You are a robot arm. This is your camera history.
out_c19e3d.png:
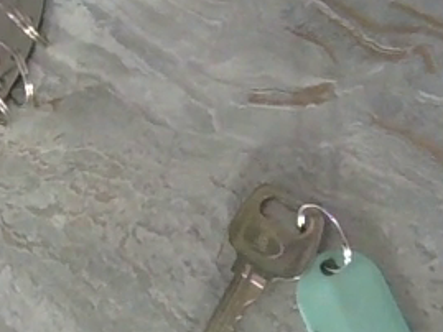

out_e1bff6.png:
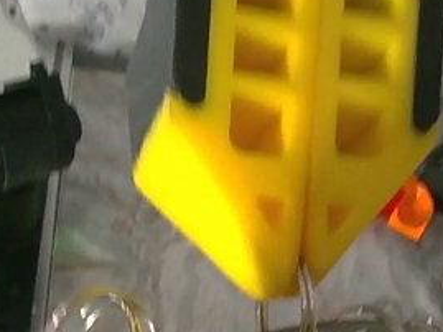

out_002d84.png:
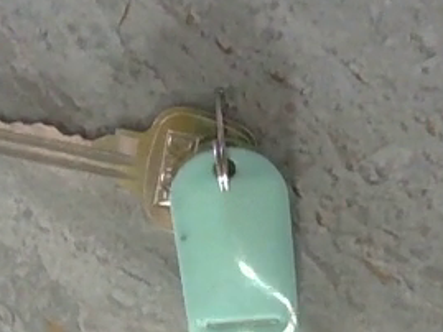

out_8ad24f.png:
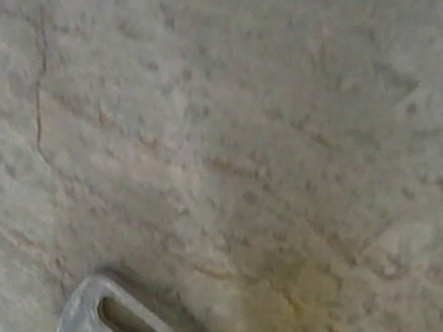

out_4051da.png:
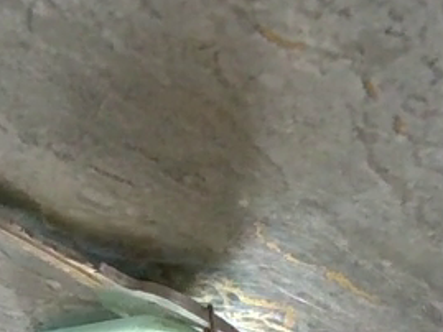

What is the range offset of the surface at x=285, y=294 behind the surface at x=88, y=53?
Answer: 3.5 centimetres
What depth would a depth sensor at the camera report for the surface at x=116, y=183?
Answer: 9.0 centimetres
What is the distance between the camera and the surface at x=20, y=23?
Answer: 7.0 centimetres
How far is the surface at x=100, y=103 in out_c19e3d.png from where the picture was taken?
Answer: 19.7 centimetres
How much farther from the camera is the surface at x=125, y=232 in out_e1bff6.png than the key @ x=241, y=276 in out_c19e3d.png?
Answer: 36.4 centimetres
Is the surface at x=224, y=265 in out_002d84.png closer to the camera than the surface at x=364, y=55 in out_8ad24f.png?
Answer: No
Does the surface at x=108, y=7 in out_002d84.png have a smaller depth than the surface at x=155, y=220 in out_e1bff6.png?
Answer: Yes
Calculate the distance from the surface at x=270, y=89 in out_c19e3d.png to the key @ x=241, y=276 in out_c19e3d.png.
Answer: 5.2 centimetres
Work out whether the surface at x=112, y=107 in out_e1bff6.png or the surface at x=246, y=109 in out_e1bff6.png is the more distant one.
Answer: The surface at x=112, y=107 in out_e1bff6.png
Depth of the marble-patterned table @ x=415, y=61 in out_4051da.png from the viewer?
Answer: 7.0 centimetres
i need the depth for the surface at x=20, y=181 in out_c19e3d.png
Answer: 20.2 centimetres
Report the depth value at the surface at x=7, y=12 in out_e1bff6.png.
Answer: 40.2 centimetres
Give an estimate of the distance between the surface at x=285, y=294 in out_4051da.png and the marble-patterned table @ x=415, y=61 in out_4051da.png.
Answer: 5.1 centimetres
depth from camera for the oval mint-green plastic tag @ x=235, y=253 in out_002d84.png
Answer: 11.6 centimetres
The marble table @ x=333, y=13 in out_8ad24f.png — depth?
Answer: 7.5 centimetres
